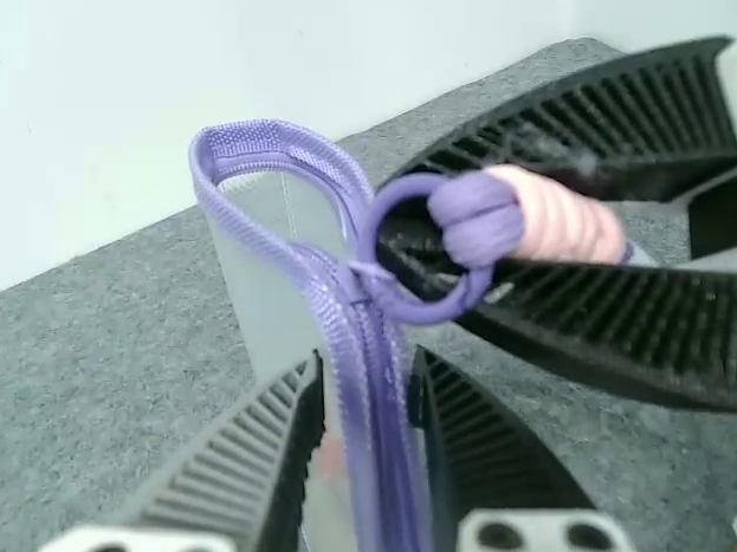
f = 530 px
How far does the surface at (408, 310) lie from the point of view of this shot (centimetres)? It's 9.3 centimetres away.
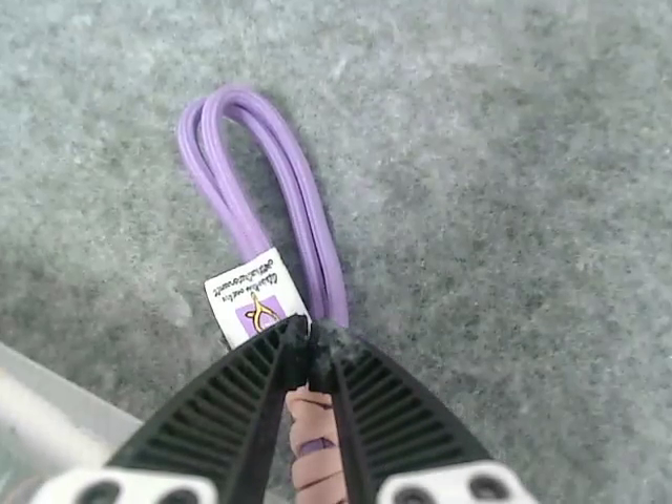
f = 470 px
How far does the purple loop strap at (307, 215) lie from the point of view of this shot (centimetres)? It's 14.1 centimetres away.
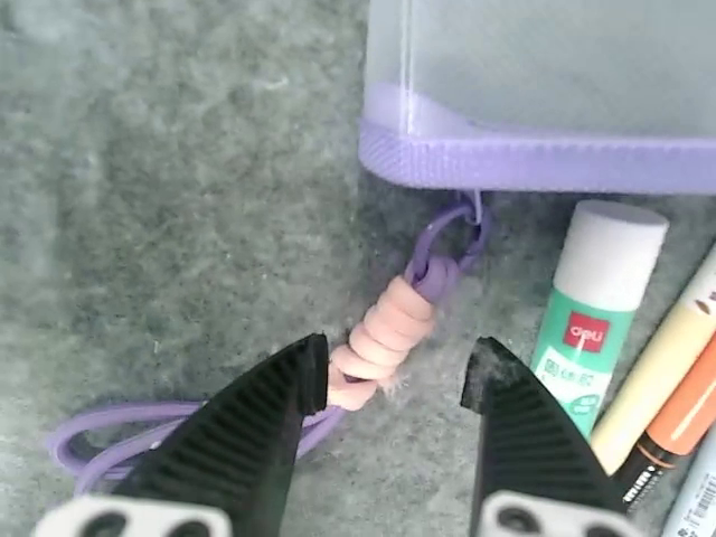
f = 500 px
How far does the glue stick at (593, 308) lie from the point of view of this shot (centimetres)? It's 11.9 centimetres away.
